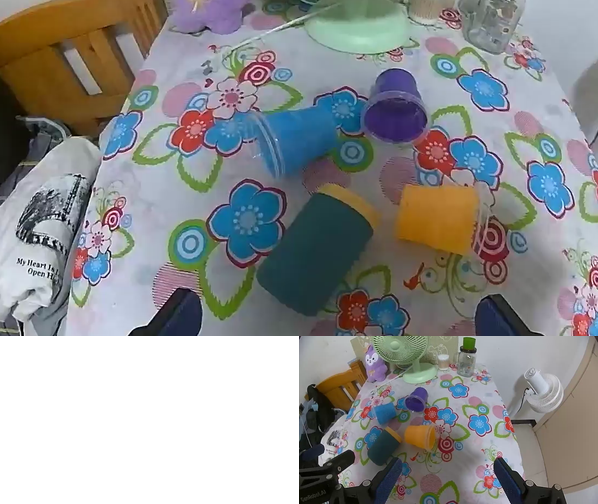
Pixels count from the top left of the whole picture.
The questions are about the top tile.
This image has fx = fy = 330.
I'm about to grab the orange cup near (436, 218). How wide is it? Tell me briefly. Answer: About 7.2 centimetres.
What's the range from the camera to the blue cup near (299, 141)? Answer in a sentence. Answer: Its depth is about 31.8 centimetres.
